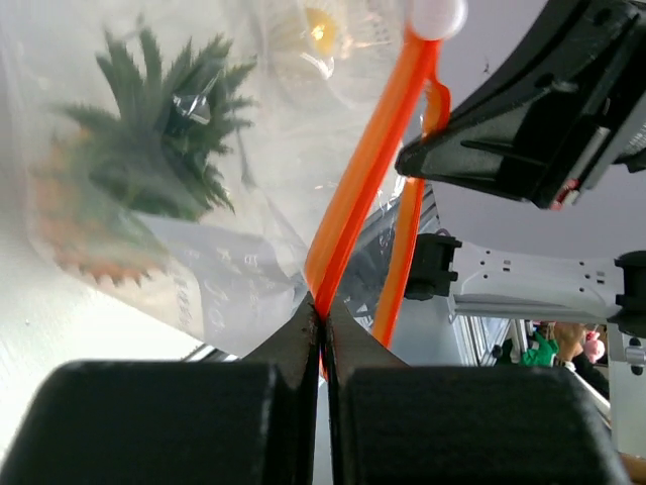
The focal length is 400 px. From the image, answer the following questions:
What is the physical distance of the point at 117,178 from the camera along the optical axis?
321 mm

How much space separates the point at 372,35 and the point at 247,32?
0.818 feet

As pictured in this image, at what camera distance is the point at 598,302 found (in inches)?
18.06

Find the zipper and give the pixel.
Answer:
[365,167]

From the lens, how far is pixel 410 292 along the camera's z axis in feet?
1.829

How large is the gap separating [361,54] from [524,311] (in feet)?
2.009

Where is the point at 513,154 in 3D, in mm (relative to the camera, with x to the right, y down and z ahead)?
(108, -53, 226)

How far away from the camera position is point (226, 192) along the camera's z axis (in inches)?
16.36

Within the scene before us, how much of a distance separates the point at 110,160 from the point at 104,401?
338mm

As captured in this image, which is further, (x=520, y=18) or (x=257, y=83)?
(x=520, y=18)

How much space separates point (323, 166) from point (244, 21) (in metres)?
0.197

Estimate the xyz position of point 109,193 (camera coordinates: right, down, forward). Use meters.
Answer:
(-0.175, -0.042, 0.316)

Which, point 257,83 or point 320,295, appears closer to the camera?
point 320,295

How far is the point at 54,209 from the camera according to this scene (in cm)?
28.7

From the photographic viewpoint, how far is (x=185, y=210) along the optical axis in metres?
0.373

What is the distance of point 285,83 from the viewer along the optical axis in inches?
18.98

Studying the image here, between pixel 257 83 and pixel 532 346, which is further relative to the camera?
pixel 532 346

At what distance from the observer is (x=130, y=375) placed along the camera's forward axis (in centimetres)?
3.3
